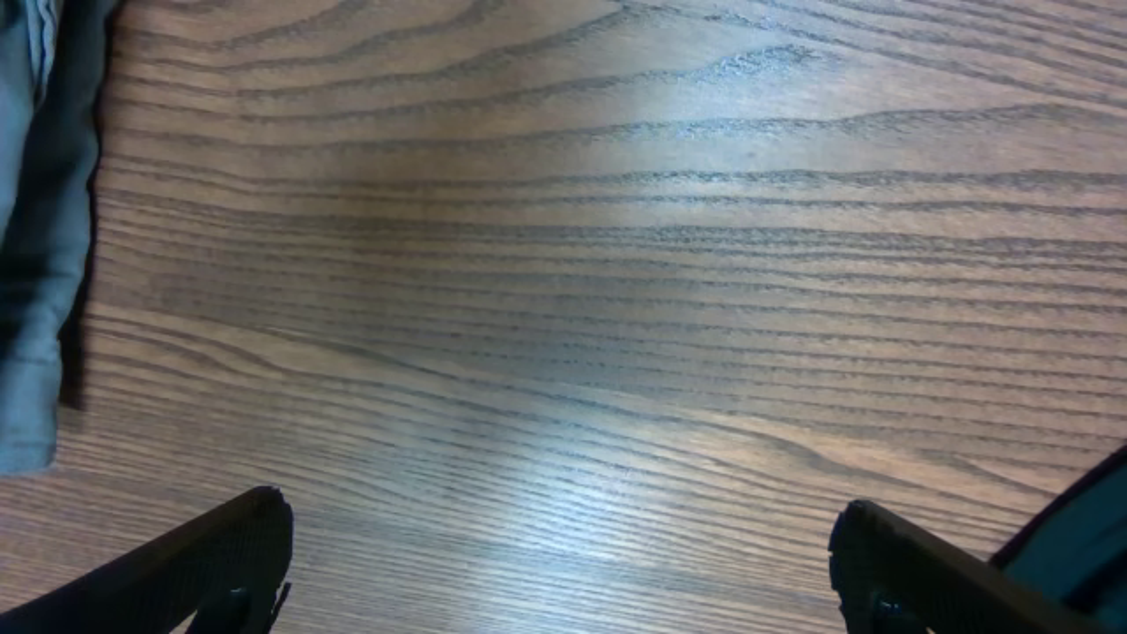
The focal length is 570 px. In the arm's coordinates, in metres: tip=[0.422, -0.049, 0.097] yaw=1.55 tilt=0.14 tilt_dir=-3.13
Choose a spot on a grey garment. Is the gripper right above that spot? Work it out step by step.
Grey garment: pixel (32, 50)
Going straight down, the gripper lands at: (565, 324)
Gap right in the image ≈ -0.124 m
Gap up in the image ≈ 0.078 m
Image right, in the arm's axes = (cos(yaw), sin(yaw)) = (cos(1.55), sin(1.55)) = (0.021, 1.000)
Image up, in the arm's axes = (-sin(yaw), cos(yaw)) = (-1.000, 0.021)
Move = gap right · image right + gap up · image up = -0.124 · (0.021, 1.000) + 0.078 · (-1.000, 0.021) = (-0.081, -0.122) m
Goal = tip + move = (0.422, -0.049) + (-0.081, -0.122) = (0.341, -0.171) m
Distance to move = √((-0.081)² + (-0.122)²) = 0.146 m
Lined up (within 0.02 m)? 0.146 ≥ 0.02, so no
